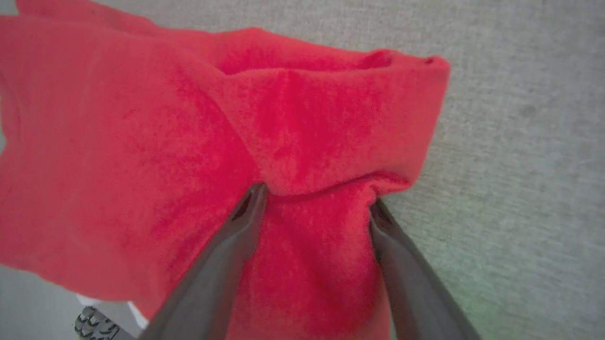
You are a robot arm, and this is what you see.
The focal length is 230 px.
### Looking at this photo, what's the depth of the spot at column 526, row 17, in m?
0.08 meters.

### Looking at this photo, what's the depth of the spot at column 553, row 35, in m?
0.07 meters.

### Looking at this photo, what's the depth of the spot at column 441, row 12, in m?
0.09 meters.

